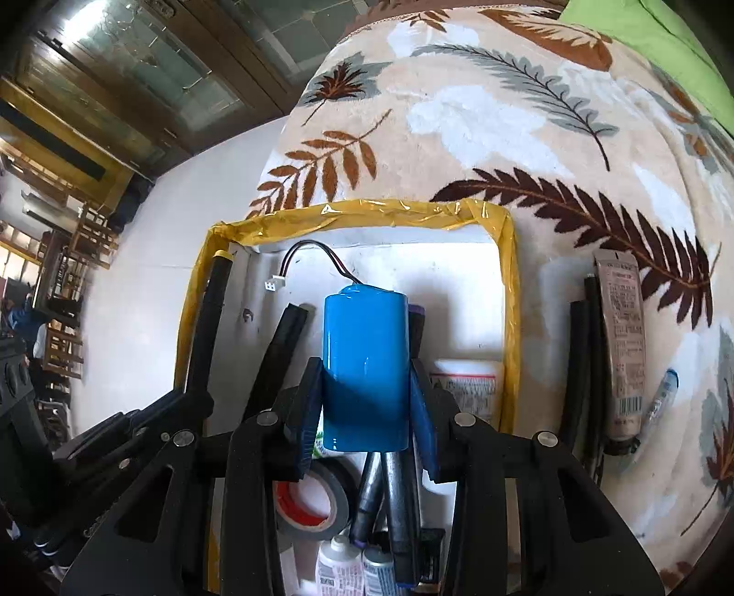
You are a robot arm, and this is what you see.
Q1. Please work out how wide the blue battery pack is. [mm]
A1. 33 mm.

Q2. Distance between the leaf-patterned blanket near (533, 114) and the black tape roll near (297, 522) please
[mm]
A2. 325 mm.

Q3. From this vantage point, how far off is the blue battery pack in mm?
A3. 111 mm.

